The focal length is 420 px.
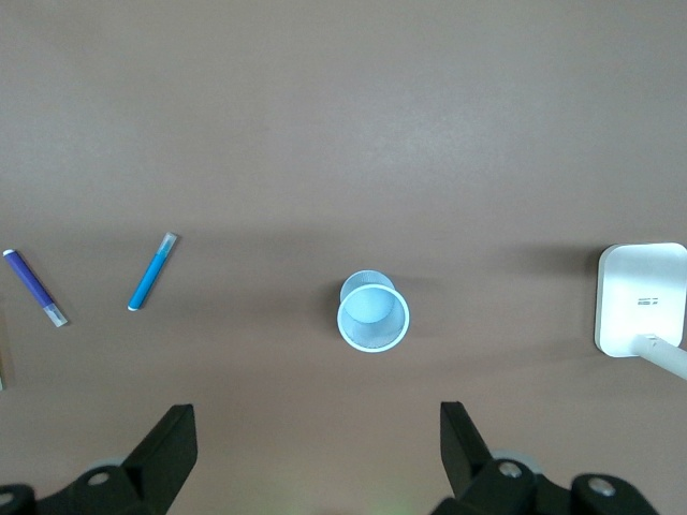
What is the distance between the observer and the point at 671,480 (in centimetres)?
66.2

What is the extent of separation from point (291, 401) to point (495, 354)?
322 mm

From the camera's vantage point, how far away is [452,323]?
2.034 ft

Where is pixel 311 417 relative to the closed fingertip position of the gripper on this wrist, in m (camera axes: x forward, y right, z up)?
(0.490, -0.043, -0.191)

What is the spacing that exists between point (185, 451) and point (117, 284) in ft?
1.833

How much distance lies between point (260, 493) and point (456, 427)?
671mm

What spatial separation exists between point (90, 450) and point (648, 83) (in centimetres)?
99.6

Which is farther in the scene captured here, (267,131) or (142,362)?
(142,362)

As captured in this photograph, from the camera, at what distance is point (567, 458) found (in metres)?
0.659

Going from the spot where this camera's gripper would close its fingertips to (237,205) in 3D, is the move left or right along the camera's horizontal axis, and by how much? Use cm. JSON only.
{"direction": "left", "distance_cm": 14.4}

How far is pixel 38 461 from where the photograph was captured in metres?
0.678

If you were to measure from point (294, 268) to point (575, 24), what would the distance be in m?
0.501

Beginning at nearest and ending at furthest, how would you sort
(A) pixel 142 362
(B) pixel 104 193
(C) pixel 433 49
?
(C) pixel 433 49, (B) pixel 104 193, (A) pixel 142 362

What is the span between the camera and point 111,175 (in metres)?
0.588

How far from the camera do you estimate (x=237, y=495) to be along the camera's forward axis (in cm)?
68.4

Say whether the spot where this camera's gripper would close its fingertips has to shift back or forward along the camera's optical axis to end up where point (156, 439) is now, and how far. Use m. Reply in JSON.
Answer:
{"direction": "back", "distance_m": 0.041}

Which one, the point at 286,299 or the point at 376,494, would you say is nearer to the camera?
the point at 286,299

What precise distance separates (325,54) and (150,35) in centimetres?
23.6

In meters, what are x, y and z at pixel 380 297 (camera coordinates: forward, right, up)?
(0.603, 0.050, -0.056)

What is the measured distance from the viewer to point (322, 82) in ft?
1.835

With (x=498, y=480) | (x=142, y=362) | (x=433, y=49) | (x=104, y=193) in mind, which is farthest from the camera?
(x=142, y=362)

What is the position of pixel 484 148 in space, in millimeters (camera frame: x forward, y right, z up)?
(572, 191, 153)

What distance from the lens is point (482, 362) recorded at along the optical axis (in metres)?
0.630

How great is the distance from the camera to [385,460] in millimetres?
666

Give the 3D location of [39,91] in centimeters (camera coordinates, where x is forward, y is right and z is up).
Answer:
(56.8, -42.4, 23.1)

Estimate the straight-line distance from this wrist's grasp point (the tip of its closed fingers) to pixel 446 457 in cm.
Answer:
5.1
